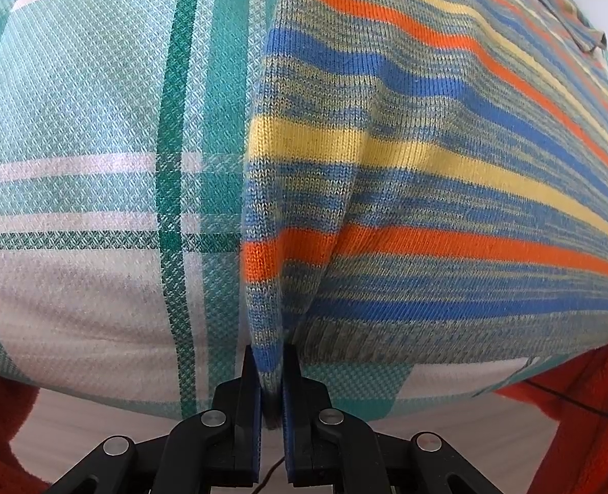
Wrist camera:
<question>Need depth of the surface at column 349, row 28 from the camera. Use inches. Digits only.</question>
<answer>3.6</answer>
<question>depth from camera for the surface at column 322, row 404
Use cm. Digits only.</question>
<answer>8.2</answer>
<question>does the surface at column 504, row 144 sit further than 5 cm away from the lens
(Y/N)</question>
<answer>Y.</answer>
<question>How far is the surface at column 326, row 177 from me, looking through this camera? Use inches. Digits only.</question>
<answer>3.8</answer>
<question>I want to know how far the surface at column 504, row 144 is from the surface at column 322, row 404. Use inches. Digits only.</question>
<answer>5.3</answer>
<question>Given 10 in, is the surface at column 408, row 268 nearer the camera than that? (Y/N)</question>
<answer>Y.</answer>
